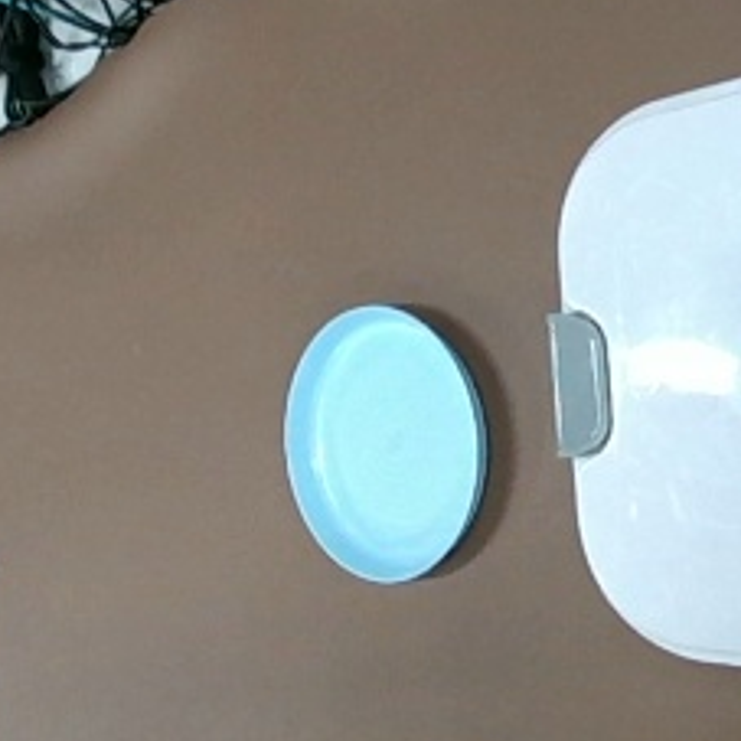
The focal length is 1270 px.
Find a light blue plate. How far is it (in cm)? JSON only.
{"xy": [383, 412], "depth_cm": 84.1}
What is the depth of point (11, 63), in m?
1.13
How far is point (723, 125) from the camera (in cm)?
51.0
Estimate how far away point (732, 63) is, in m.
0.68
